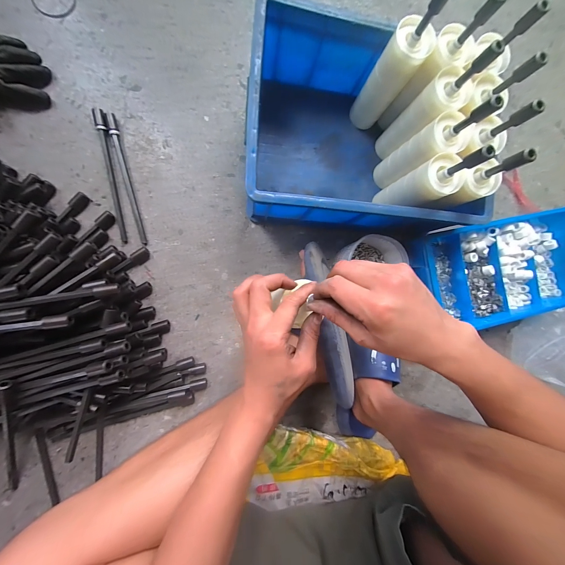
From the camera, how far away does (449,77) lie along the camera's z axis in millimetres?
366

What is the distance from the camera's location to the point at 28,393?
1.228ft

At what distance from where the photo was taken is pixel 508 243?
510mm

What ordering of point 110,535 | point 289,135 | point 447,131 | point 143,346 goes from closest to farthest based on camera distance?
point 110,535 → point 447,131 → point 143,346 → point 289,135

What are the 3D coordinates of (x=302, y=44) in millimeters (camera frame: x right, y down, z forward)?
(33, -393, 412)

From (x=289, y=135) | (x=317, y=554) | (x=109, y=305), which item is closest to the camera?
(x=317, y=554)

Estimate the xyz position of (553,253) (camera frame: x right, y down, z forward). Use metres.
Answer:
(0.607, -0.065, 0.558)

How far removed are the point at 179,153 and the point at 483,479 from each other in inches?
23.85

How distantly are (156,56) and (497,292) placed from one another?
82.0 cm

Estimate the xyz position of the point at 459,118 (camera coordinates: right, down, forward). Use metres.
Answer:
(0.259, -0.241, 0.365)

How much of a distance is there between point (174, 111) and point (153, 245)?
0.26 metres

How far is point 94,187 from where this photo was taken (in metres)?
0.45

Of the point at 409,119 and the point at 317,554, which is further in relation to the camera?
the point at 409,119

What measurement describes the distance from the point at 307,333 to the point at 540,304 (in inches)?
23.20

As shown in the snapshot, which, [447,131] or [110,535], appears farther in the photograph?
[447,131]

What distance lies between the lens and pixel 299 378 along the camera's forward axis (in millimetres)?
257

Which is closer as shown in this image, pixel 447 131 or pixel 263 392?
pixel 263 392

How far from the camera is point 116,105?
46.0 cm

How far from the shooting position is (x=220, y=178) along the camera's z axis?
0.49m

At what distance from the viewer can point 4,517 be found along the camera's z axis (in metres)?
0.43

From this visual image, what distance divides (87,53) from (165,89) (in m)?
0.14

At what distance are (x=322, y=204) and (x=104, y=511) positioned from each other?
43.7cm

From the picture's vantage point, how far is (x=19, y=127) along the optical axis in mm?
439
